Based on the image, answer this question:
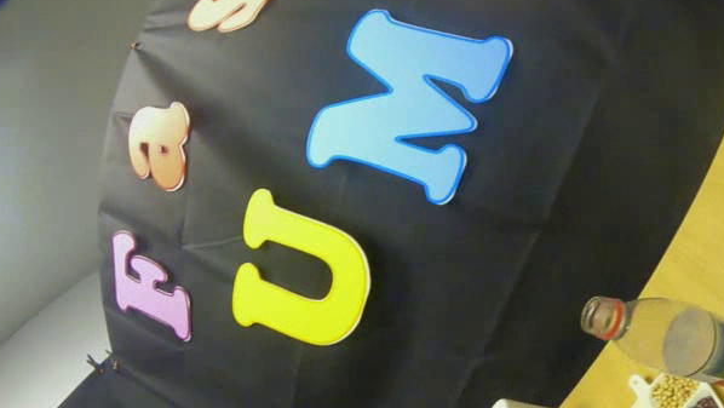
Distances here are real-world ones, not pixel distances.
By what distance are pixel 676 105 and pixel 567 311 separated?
47.2 centimetres

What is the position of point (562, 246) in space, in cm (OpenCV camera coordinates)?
(33.7, 7.0, 59.4)

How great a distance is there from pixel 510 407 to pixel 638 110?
1.841 feet

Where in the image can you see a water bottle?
(689, 339)

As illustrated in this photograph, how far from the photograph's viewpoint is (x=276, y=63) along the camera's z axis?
0.738m

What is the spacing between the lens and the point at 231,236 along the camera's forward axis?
835 mm

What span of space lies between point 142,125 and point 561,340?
115.4 cm

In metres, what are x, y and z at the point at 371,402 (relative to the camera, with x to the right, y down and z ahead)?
(0.004, 0.502, 0.775)

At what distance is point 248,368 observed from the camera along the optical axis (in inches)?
34.19

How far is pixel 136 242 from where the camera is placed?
960 millimetres

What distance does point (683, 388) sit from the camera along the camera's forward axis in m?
0.270

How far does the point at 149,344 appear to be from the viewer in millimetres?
980

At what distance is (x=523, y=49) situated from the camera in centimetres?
56.1

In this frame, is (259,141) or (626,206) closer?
(626,206)

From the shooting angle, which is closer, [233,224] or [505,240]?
[505,240]

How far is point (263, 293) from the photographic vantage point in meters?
0.820

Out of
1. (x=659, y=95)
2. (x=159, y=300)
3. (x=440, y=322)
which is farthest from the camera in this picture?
(x=159, y=300)

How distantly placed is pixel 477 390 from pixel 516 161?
529 mm
